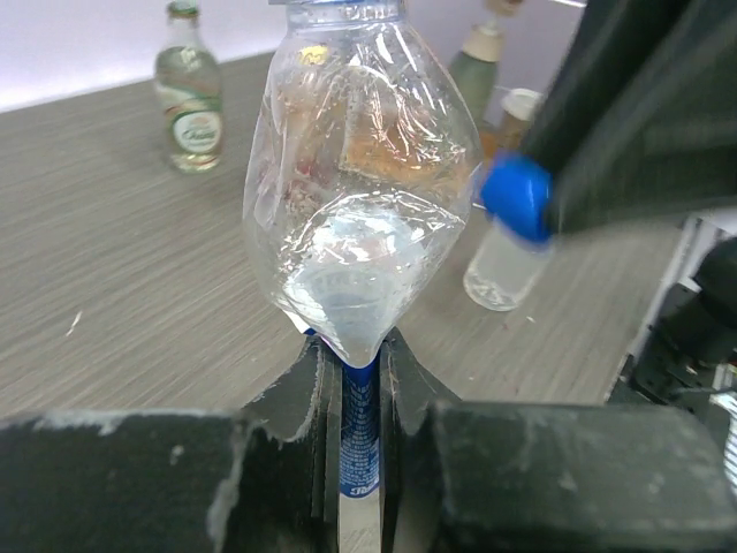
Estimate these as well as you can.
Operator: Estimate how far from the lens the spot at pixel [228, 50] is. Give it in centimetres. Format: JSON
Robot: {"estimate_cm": 75.5}
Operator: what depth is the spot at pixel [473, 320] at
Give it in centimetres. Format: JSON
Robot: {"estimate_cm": 45.2}
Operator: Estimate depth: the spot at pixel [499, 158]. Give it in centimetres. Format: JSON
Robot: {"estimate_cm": 64.4}
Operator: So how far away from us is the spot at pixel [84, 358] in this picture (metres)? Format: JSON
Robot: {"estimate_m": 0.343}
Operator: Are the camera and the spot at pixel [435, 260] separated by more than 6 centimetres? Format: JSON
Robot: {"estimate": true}
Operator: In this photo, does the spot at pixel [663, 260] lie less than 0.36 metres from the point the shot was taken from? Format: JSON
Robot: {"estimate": false}
